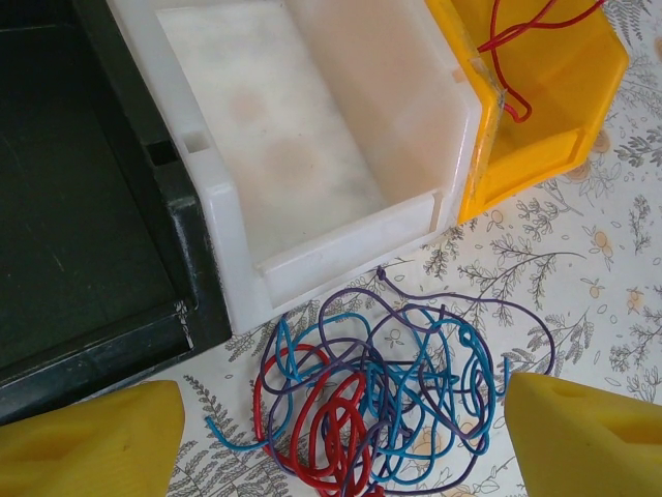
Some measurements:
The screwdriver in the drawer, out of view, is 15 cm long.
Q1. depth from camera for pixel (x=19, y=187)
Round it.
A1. About 16 cm

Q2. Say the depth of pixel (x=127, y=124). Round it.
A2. About 12 cm

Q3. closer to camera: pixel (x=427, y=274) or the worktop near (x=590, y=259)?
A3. Pixel (x=427, y=274)

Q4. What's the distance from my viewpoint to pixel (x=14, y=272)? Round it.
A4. About 16 cm

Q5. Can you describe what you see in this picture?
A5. Between two yellow gripper fingers, I see a tangle of red, blue and purple cords lying on a surface with a plant pattern, next to a row of open plastic bins.

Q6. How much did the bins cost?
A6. I can't tell what the bins cost from a photo.

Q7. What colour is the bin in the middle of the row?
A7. The middle bin is white.

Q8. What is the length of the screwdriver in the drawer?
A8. The screwdriver in the drawer is 15 cm long.

